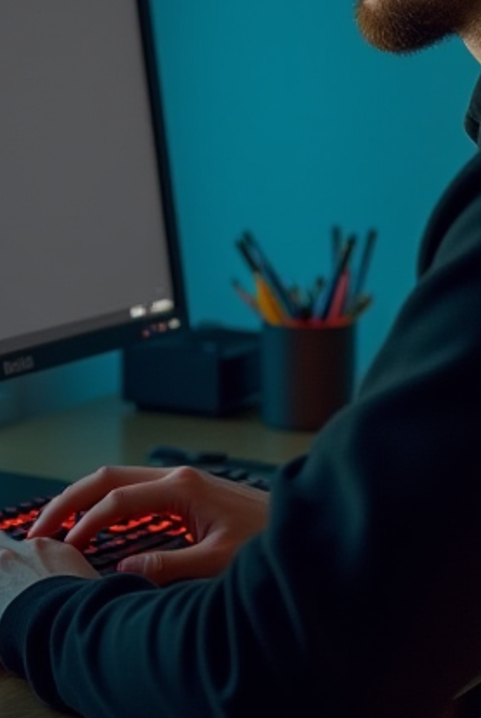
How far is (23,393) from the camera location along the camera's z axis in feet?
7.53

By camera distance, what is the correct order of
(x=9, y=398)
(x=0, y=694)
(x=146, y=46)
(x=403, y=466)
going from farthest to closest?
(x=9, y=398), (x=146, y=46), (x=0, y=694), (x=403, y=466)

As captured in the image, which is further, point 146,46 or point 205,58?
point 205,58

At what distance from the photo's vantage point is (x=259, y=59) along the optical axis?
219 cm

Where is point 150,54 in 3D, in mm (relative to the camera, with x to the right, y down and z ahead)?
(-89, -300, 1826)

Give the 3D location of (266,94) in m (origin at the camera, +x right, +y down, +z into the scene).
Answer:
(0.03, -0.31, 2.19)

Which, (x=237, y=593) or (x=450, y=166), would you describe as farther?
(x=450, y=166)

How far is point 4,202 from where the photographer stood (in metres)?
1.65

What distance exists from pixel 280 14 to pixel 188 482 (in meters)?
0.96

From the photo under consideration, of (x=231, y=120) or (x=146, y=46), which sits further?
(x=231, y=120)

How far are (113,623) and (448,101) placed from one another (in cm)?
112

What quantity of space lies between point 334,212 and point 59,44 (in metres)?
0.56

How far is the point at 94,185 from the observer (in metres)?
1.76

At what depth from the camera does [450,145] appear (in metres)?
2.10

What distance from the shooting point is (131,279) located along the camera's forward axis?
5.92 feet

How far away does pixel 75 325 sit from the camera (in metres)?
1.73

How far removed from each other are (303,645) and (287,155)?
51.2 inches

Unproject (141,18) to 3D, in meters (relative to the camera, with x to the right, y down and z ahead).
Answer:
(-0.10, -0.33, 1.82)

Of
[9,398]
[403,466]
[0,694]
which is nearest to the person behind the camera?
[403,466]

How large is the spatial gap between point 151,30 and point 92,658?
871 mm

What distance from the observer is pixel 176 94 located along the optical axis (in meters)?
2.25

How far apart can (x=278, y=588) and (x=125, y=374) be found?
1.09 metres

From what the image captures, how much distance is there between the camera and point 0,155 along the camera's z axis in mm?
1643
